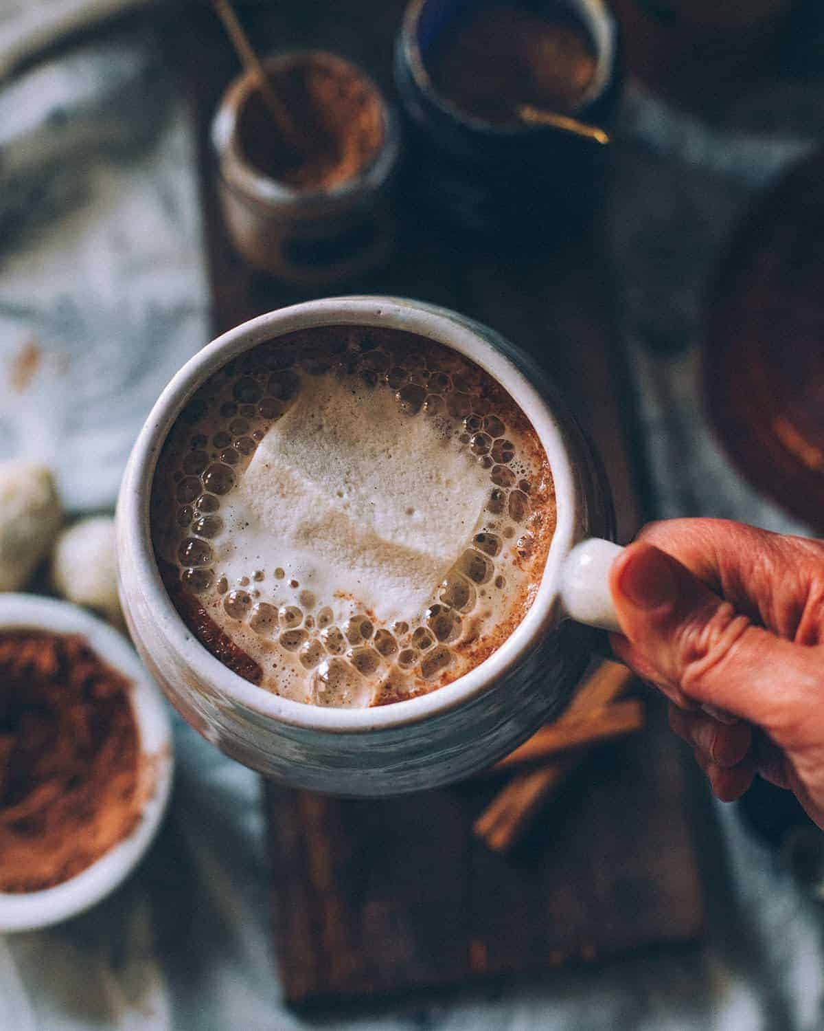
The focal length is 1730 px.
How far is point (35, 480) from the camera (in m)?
0.534
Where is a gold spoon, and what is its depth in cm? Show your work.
Pixel: (562, 124)
Edges: (518, 109), (609, 138)
Size in pixels = sqrt((609 - 518)^2 + (138 - 109)^2) = 96 px
Physical size ≈ 2.8 cm
Depth = focal length * physical size / size in pixels = 1730 * 2.8 / 96 = 50.5 cm
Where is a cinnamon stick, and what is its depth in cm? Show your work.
Pixel: (550, 777)
Edges: (488, 847), (620, 665)
Size in pixels = sqrt((620 - 488)^2 + (847 - 665)^2) = 225 px
Physical size ≈ 6.7 cm
Depth = focal length * physical size / size in pixels = 1730 * 6.7 / 225 = 51.5 cm
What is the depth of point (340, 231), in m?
0.526
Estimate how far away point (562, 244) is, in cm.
56.0
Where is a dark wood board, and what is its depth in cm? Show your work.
Pixel: (473, 893)
Edges: (275, 915), (692, 843)
Size in pixels = sqrt((692 - 275)^2 + (915 - 843)^2) = 423 px
Physical size ≈ 12.7 cm
Depth = focal length * physical size / size in pixels = 1730 * 12.7 / 423 = 51.9 cm
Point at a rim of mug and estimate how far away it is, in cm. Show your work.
Pixel: (374, 317)
Edges: (300, 726), (393, 299)
Size in pixels = sqrt((393 - 300)^2 + (726 - 299)^2) = 437 px
Physical size ≈ 9.6 cm
Depth = focal length * physical size / size in pixels = 1730 * 9.6 / 437 = 38.0 cm
